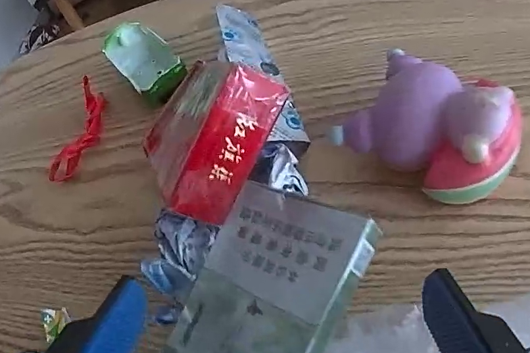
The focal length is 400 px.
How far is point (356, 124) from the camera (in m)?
0.171
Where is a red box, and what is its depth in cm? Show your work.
Position in the image: (205, 141)
Opposite edges: (169, 208), (245, 65)
Size in the image = √((245 - 169)² + (208 - 65)²) = 162 px
Actual size ≈ 5.6 cm
Depth = focal length × actual size / size in the image = 400 × 5.6 / 162 = 13.8 cm
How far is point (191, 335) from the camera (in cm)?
13.3
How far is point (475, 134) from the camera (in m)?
0.139
